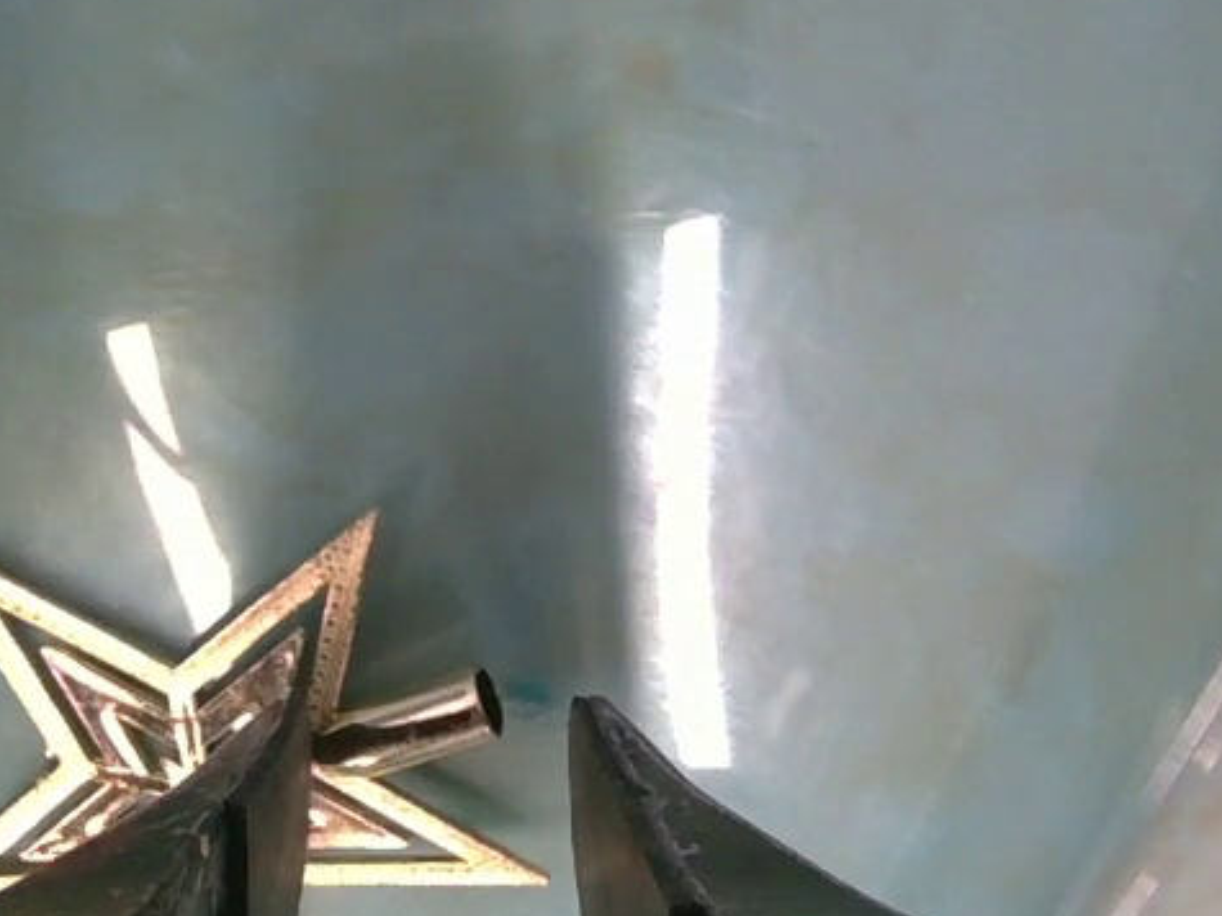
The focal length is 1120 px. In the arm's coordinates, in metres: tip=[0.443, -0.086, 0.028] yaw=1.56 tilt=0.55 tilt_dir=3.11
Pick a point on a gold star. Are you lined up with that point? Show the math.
Gold star: at (129, 714)
Going straight down, the gripper lands at: (439, 699)
Error right in the image ≈ -0.043 m
Error up in the image ≈ -0.003 m
Image right, in the arm's axes = (cos(yaw), sin(yaw)) = (cos(1.56), sin(1.56)) = (0.011, 1.000)
Image up, in the arm's axes = (-sin(yaw), cos(yaw)) = (-1.000, 0.011)
Move = error right × image right + error up × image up = -0.043 × (0.011, 1.000) + (-0.003) × (-1.000, 0.011) = (0.003, -0.043) m
Target = tip + move = (0.443, -0.086) + (0.003, -0.043) = (0.446, -0.129) m
Length of the move = √(0.003² + (-0.043)²) = 0.043 m
Lined up (within 0.02 m)? 0.043 ≥ 0.02, so no
